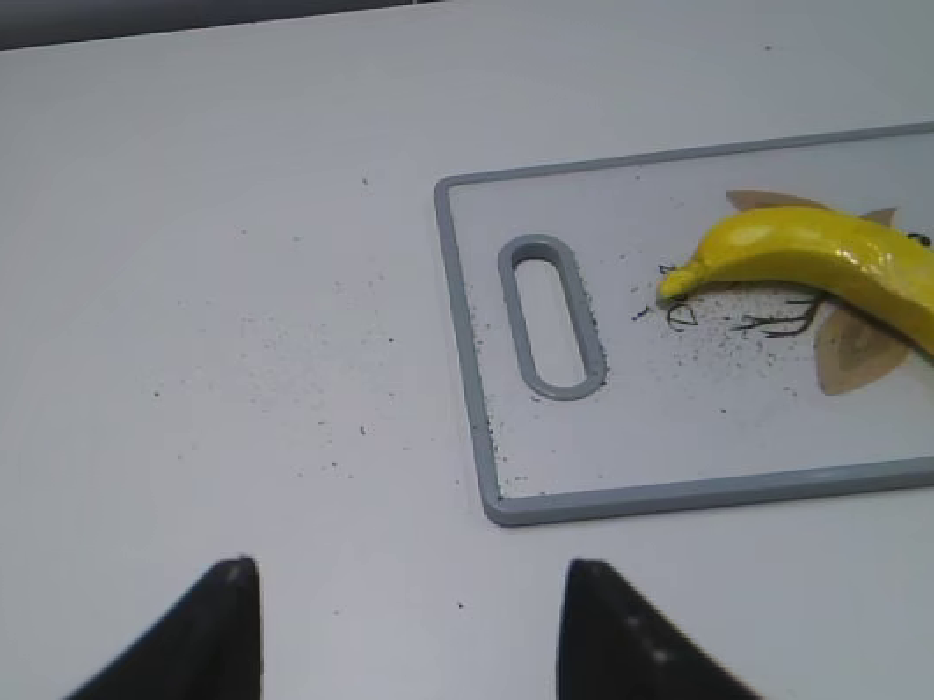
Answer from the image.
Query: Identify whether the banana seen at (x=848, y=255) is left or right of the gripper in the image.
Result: right
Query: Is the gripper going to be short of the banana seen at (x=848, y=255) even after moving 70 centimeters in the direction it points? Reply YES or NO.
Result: NO
